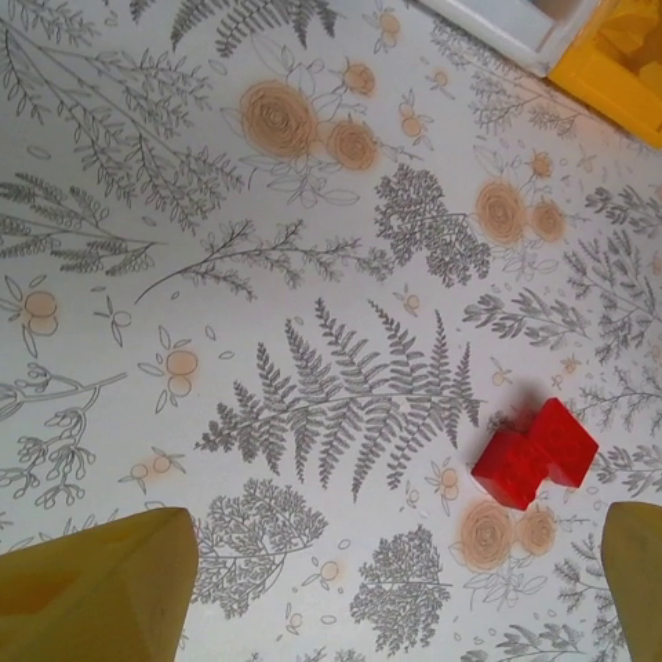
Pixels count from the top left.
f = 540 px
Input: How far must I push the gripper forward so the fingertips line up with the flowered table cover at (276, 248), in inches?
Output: 7.2
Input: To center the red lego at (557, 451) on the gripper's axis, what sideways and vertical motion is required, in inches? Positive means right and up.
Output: [3.7, -5.0]
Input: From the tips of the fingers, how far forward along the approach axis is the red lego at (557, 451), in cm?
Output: 18.1
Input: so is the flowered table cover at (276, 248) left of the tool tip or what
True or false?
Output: True.
